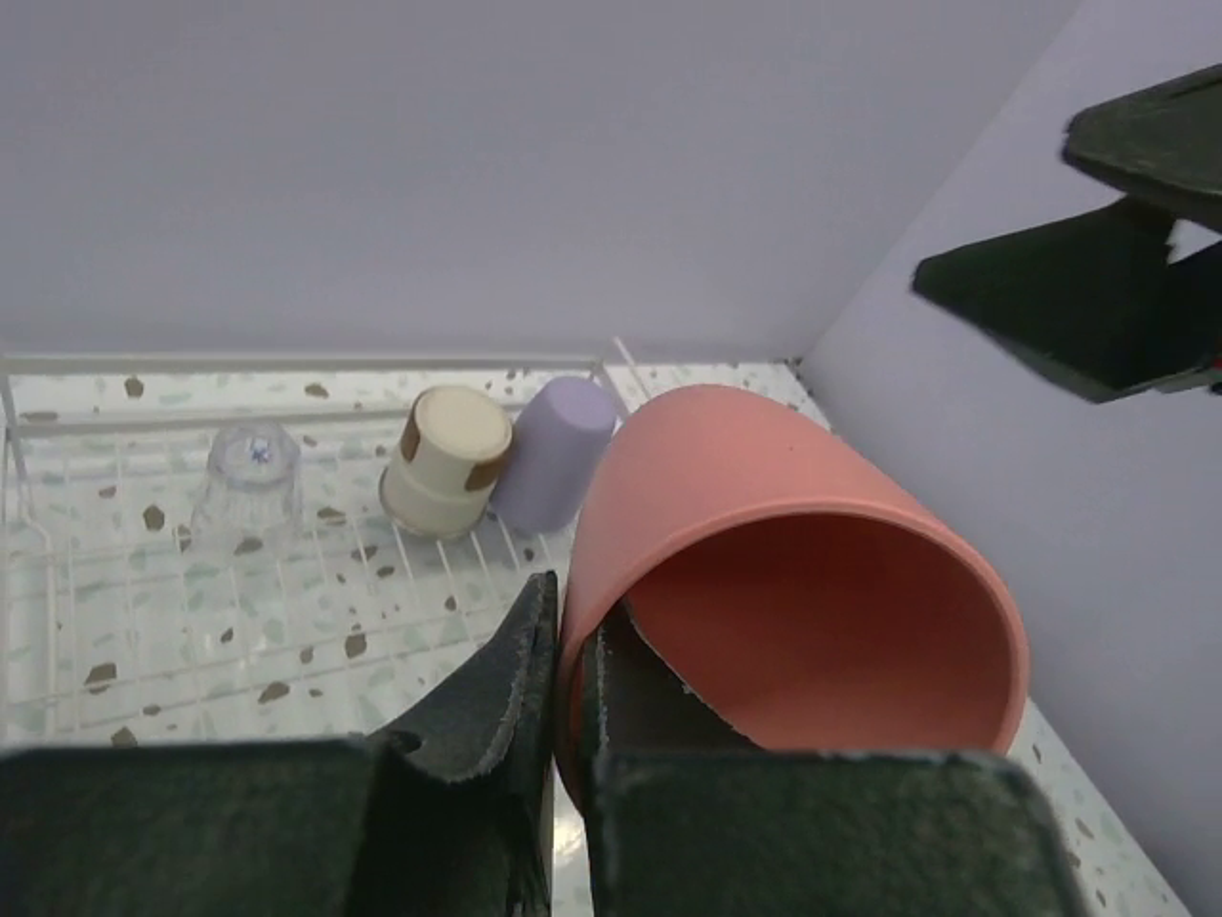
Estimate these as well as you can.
Question: i wonder if the beige cup at (440, 478) is wider than 40mm
[A] No [B] Yes
Answer: [B] Yes

Question: What's the biggest dimension of the beige cup at (440, 478)?
[A] 65mm [B] 102mm
Answer: [B] 102mm

Question: Can you tell how far the beige cup at (440, 478) is from the camera?
[A] 808mm [B] 278mm [C] 474mm
Answer: [C] 474mm

Question: How far off is the lavender tumbler from whoever took this picture?
[A] 495mm [B] 308mm [C] 793mm
Answer: [A] 495mm

